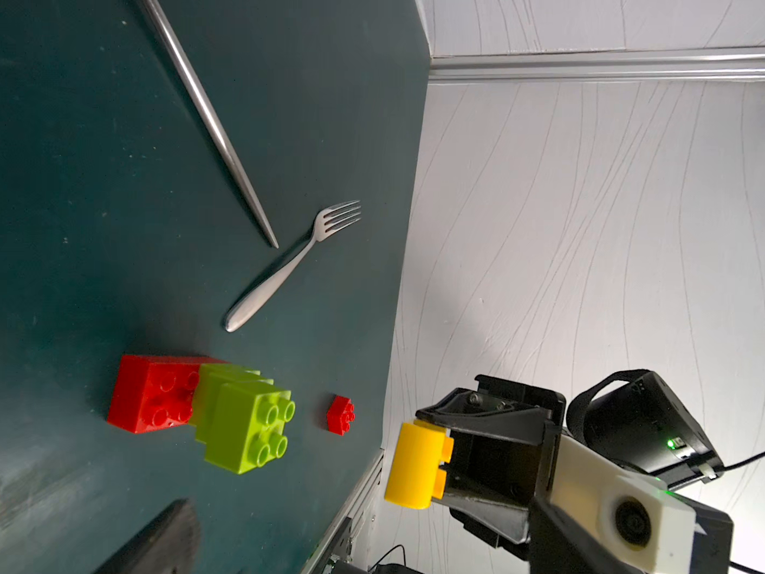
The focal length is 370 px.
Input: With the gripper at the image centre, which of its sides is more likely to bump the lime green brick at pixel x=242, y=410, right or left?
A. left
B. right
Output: A. left
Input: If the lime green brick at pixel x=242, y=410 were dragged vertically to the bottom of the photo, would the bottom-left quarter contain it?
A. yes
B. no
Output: A. yes
